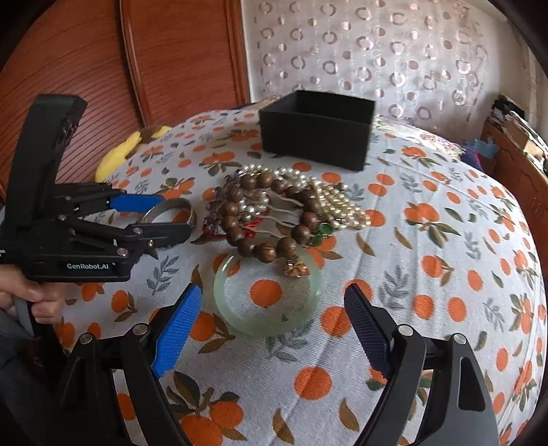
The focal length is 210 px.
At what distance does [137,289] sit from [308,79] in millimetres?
2221

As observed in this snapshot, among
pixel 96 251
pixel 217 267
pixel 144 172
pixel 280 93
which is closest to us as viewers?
pixel 96 251

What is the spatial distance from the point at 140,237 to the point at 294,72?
7.337ft

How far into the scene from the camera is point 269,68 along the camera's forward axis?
1.728m

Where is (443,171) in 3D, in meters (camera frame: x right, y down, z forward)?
(0.235, -0.082, 0.212)

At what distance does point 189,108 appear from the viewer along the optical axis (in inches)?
35.32

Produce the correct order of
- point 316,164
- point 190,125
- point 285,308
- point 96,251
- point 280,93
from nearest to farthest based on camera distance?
point 96,251, point 285,308, point 316,164, point 190,125, point 280,93

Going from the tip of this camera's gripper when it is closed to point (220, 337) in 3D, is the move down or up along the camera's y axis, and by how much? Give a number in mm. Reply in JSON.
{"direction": "down", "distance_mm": 29}

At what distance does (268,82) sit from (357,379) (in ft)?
7.970

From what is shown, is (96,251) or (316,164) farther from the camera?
(316,164)

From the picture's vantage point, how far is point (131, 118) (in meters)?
0.657

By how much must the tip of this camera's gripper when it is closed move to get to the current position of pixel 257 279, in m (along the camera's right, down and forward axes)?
(-0.012, -0.004, 0.013)

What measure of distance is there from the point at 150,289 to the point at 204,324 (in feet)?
0.188

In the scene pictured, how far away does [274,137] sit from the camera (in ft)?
0.751

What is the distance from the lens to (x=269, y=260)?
13.4 cm

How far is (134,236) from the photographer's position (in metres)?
0.114

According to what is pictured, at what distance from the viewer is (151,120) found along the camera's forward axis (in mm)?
727

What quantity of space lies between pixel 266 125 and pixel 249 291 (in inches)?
7.14

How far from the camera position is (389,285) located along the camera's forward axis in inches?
5.02

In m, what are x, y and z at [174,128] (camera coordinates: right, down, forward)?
(-0.208, -0.218, 0.376)

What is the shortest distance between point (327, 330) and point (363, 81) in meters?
2.106

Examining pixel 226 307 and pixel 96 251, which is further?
pixel 226 307

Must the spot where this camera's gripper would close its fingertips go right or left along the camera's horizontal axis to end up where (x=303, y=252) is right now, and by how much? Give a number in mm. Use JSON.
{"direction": "right", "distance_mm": 20}

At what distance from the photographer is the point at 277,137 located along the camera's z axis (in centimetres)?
22.7

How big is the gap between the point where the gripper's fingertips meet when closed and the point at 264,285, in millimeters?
11

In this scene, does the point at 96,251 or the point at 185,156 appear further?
the point at 185,156

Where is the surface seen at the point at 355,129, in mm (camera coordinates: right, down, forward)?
(80, -99, 177)
